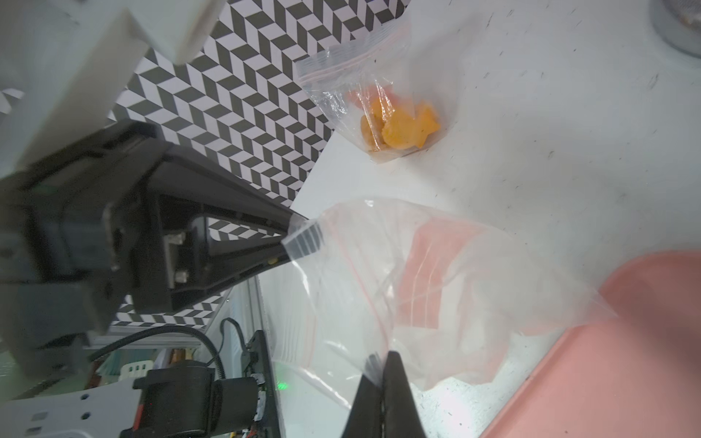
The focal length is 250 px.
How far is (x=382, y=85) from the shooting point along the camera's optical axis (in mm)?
281

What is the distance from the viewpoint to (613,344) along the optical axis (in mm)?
138

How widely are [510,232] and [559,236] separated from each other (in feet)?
0.102

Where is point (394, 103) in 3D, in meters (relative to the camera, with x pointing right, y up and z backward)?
(0.035, 0.134, -0.284)

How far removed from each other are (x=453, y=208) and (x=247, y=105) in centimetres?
41.2

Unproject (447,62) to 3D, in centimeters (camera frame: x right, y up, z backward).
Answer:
(10.4, 19.0, -30.4)

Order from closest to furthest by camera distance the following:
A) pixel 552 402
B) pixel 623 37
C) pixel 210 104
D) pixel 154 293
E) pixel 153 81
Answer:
pixel 154 293 → pixel 552 402 → pixel 623 37 → pixel 153 81 → pixel 210 104

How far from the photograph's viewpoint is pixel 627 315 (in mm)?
138

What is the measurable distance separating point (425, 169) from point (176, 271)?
237 mm

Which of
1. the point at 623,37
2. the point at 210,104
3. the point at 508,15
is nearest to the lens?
the point at 623,37

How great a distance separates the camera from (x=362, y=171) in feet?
1.162

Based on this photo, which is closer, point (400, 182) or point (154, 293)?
point (154, 293)

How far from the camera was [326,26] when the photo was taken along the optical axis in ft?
1.426

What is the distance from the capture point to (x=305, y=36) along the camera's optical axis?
0.431 metres

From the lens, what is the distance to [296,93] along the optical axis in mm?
473

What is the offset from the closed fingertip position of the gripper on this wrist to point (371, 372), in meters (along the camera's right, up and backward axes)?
(-0.003, 0.007, 0.014)

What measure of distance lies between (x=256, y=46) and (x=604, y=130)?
0.472m

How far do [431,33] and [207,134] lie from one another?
1.317 feet

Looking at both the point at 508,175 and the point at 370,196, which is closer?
the point at 508,175

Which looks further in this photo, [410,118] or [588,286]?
[410,118]

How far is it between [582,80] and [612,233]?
0.402 feet

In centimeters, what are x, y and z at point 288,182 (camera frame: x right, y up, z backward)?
(-17.1, 9.6, -56.1)

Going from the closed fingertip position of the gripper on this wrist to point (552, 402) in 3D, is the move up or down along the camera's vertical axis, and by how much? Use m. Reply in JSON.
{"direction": "down", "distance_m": 0.047}

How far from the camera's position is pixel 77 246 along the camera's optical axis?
0.078m

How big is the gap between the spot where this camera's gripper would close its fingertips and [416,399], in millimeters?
152

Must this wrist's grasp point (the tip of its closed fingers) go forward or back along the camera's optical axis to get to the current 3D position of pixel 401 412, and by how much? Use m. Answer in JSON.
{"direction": "back", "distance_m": 0.029}

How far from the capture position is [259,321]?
1.427 ft
